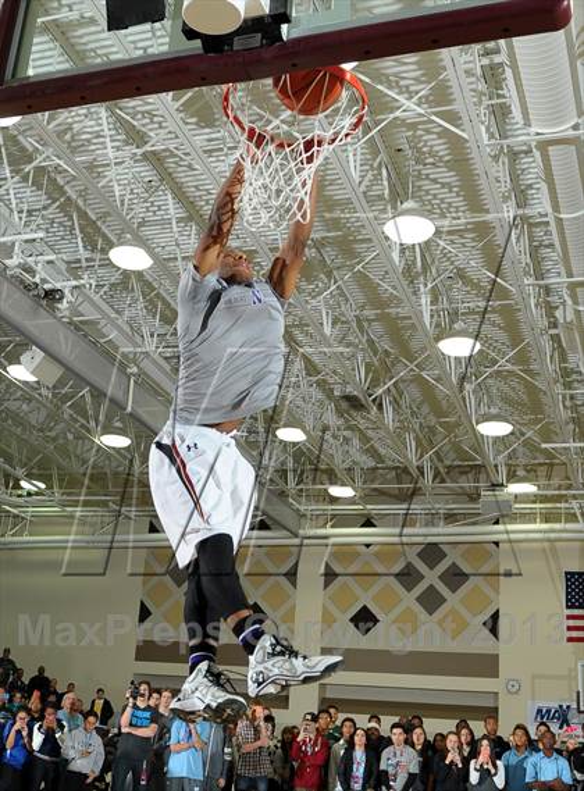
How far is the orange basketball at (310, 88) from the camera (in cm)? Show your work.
Edges: (272, 81), (347, 72)
Physical size ≈ 30.1 cm
Size in pixels = √((347 − 272)² + (81 − 72)²) = 76 px
Focal length ≈ 1050 px
Distance from the camera = focal length × physical size ÷ size in pixels = 1050 × 30.1 ÷ 76 = 415.9 cm
